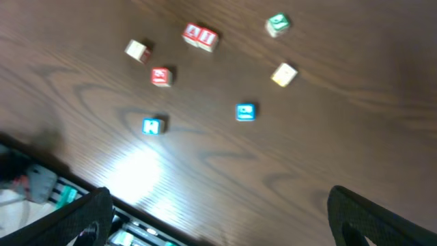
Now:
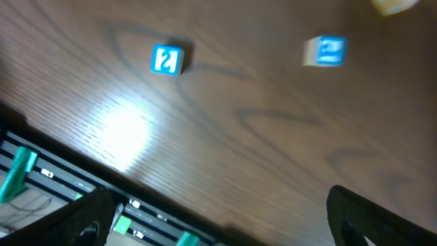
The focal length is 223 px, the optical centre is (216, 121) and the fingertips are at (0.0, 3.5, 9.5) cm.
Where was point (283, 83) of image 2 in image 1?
[225, 133]
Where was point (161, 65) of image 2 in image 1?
[148, 130]
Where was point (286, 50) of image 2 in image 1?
[224, 113]
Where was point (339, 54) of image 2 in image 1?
[252, 113]
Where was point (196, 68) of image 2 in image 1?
[172, 129]
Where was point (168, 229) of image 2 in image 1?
[157, 241]
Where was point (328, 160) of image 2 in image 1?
[265, 182]
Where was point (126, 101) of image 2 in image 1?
[131, 153]
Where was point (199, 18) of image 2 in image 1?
[171, 100]
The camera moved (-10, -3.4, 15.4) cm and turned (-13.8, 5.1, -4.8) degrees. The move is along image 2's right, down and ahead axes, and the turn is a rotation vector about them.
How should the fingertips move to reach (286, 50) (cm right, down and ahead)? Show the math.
Same point in image 1: (224, 113)
Lens distortion: small
With the camera's turn undone = (224, 113) rotated by (13.8, -5.1, 4.8) degrees = (207, 58)
Disparity in x = 207 - 286 = -79 px
Pixels from centre = 207 - 216 = -9 px
Depth = (focal length · move right - pixels from centre · move ahead) / disparity = (223 · (-10) - (-9) · 15.4) / (-79) = (-2230 - (-138.6)) / (-79) = -2091.4 / (-79) = 26.5 cm
Right of the camera ≈ 8.4 cm
Down from the camera ≈ -8.6 cm
From the fingertips = (right, down, depth) - fingertips = (8.4, -8.6, 26.5) - (0.0, 3.5, 9.5) = (8.4, -12.1, 17.0) cm
Between the fingers? no
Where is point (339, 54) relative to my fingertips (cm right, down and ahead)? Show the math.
Same point in image 1: (252, 113)
Lens distortion: small
With the camera's turn undone = (252, 113) rotated by (13.8, -5.1, 4.8) degrees = (236, 60)
Disparity in x = 236 - 339 = -103 px
Pixels from centre = 236 - 216 = 20 px
Depth = (focal length · move right - pixels from centre · move ahead) / disparity = (223 · (-10) - 20 · 15.4) / (-103) = (-2230 - 308) / (-103) = -2538 / (-103) = 24.6 cm
Right of the camera ≈ 13.7 cm
Down from the camera ≈ -7.6 cm
From the fingertips = (right, down, depth) - fingertips = (13.7, -7.6, 24.6) - (0.0, 3.5, 9.5) = (13.7, -11.1, 15.1) cm
Between the fingers? no
